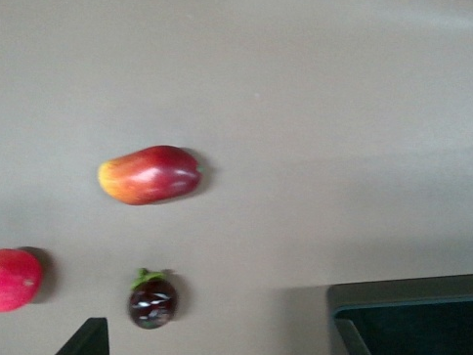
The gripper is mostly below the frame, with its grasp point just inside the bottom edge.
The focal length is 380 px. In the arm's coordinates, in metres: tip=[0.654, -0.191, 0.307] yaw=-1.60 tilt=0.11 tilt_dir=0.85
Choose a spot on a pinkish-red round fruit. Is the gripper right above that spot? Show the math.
Pinkish-red round fruit: at (3, 279)
Spot straight below the gripper: (257, 241)
Offset right in the picture ≈ -0.293 m
Offset up in the picture ≈ -0.035 m
Picture right, in the arm's axes = (cos(yaw), sin(yaw)) = (cos(-1.60), sin(-1.60)) = (-0.029, -1.000)
Picture up, in the arm's axes = (-sin(yaw), cos(yaw)) = (1.000, -0.029)
Move = offset right × picture right + offset up × picture up = -0.293 × (-0.029, -1.000) + (-0.035) × (1.000, -0.029) = (-0.027, 0.294) m
Target = tip + move = (0.654, -0.191) + (-0.027, 0.294) = (0.627, 0.103) m
Distance to move = √((-0.027)² + 0.294²) = 0.295 m
Lined up (within 0.02 m)? 0.295 ≥ 0.02, so no
